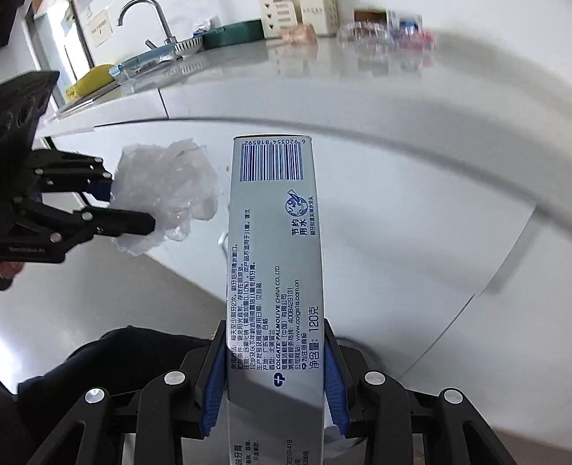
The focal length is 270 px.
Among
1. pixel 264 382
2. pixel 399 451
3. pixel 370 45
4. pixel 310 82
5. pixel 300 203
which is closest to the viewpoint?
pixel 399 451

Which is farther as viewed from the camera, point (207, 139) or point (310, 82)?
point (207, 139)

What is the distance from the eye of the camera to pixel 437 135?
6.57 inches

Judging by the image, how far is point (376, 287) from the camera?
1.212ft

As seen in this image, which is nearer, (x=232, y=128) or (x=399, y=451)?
(x=399, y=451)

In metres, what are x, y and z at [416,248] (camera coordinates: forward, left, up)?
(0.270, -0.141, -0.015)

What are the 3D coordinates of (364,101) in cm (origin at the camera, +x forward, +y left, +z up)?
(18.5, -6.0, 10.1)

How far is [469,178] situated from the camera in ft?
0.57

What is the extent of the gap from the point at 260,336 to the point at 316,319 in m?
0.02

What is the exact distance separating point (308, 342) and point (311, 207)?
58 millimetres

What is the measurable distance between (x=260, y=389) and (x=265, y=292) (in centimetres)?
4.0

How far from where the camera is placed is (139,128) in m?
0.38

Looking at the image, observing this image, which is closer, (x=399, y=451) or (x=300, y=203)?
(x=399, y=451)

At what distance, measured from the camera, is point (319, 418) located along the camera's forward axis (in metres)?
0.09

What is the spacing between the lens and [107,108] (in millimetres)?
396

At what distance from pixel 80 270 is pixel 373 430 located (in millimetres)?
1737

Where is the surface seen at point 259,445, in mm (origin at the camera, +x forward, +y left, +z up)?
(87, 10, -88)

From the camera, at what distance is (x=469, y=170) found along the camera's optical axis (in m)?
0.17

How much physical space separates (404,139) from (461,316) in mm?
259

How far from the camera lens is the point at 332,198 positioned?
11.26 inches

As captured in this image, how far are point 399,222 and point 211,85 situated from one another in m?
0.24

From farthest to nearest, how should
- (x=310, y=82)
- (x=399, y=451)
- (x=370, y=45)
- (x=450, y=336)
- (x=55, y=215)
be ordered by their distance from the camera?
(x=370, y=45) > (x=450, y=336) > (x=310, y=82) > (x=55, y=215) > (x=399, y=451)

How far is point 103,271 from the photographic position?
48.28 inches
